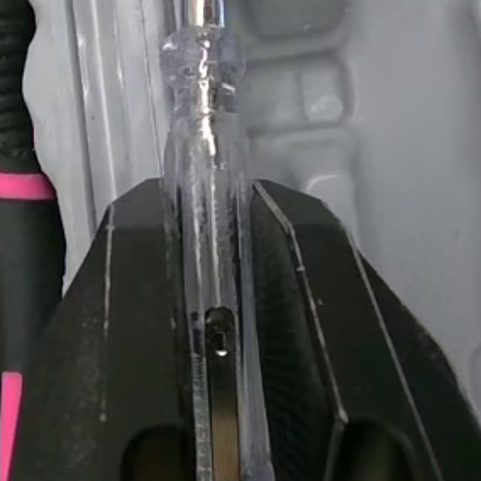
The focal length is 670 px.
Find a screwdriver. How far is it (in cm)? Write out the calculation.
Position in the image: (209, 185)
Edges: (166, 158), (244, 152)
Size in pixels = sqrt((244 - 166)^2 + (158 - 152)^2) = 78 px
Actual size: about 1.2 cm
Depth = focal length * actual size / size in pixels = 670 * 1.2 / 78 = 10.3 cm
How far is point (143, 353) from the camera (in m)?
0.062
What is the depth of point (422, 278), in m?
0.106
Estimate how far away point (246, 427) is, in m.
0.091
